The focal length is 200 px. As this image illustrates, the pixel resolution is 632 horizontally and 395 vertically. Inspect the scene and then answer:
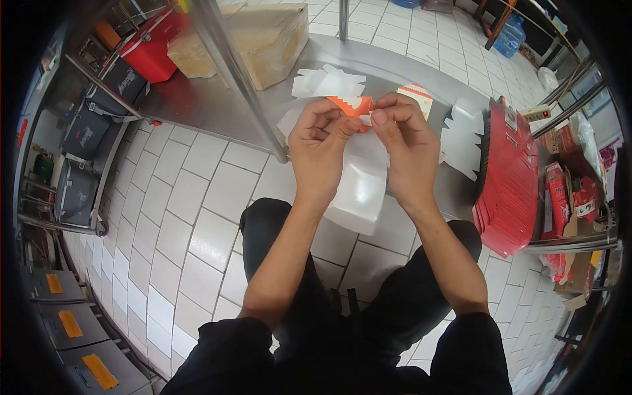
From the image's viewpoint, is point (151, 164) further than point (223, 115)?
Yes

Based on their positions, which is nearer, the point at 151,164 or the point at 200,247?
the point at 200,247

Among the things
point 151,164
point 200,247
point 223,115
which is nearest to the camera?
point 223,115

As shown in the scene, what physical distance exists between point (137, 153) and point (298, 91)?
3.399 feet

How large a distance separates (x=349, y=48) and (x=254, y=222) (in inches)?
30.79

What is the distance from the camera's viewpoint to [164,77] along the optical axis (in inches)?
25.27

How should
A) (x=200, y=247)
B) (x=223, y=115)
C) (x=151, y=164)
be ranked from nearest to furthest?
(x=223, y=115), (x=200, y=247), (x=151, y=164)

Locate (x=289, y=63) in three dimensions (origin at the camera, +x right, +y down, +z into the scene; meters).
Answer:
(-0.111, -0.461, 0.607)

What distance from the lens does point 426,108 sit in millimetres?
487

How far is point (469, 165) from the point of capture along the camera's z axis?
53.1 centimetres

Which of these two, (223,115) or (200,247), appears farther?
(200,247)

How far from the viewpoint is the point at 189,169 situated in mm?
755

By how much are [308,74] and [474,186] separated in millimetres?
673

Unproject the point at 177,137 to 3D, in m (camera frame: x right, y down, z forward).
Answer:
(-0.713, -0.278, 0.797)

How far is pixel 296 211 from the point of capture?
0.244 meters

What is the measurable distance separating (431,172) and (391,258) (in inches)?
20.74

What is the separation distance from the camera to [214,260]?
67.5cm

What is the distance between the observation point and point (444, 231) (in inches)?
8.60

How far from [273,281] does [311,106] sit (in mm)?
238

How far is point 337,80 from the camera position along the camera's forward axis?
1.966 feet

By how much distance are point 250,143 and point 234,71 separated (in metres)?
0.349

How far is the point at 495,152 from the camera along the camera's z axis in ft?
1.372

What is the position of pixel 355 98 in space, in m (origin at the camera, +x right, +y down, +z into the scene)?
(0.036, -0.100, 0.196)
